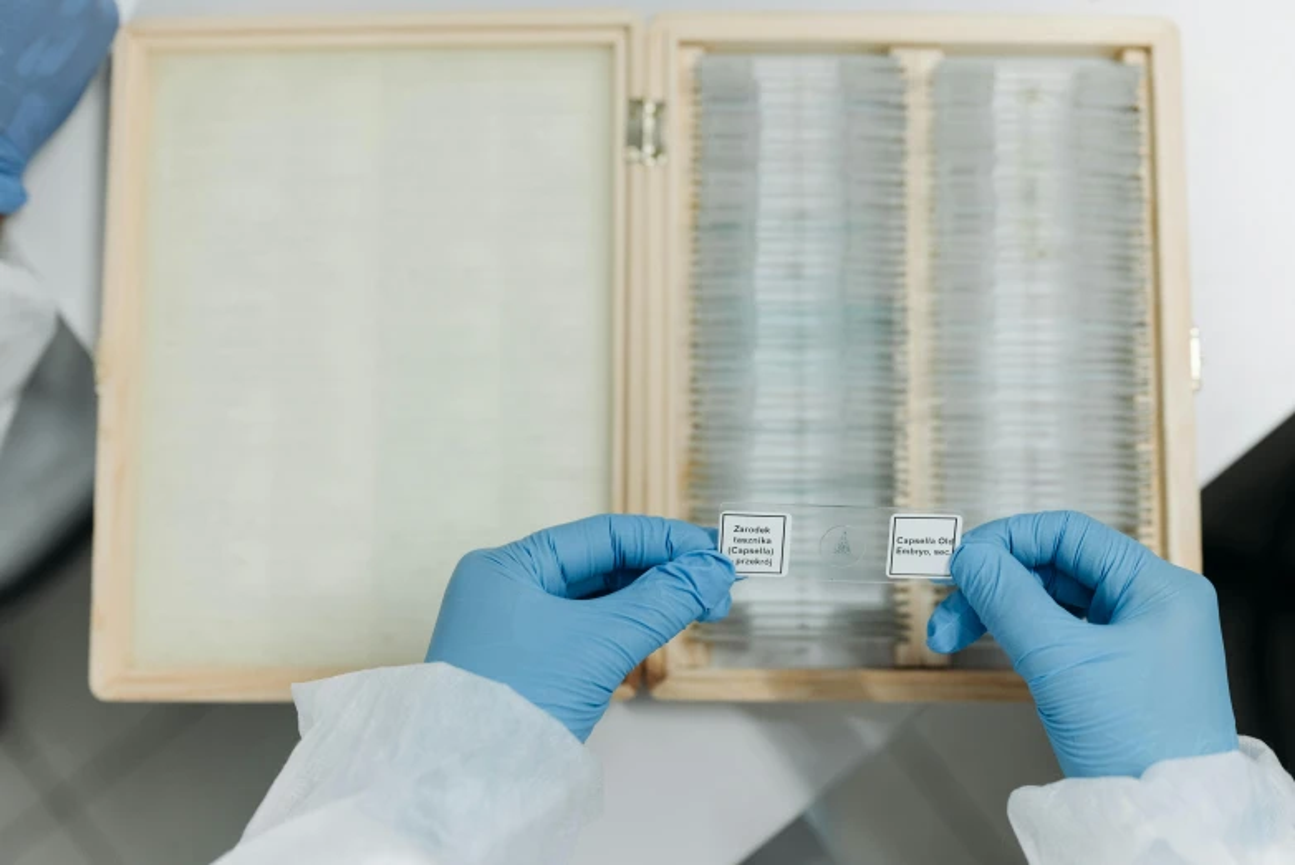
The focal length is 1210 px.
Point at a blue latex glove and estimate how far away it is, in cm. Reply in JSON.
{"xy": [1107, 655], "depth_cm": 45.5}
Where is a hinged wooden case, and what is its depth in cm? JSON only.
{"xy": [489, 320], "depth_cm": 54.5}
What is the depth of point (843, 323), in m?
0.54
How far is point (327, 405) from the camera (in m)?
0.55
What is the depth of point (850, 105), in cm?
54.2
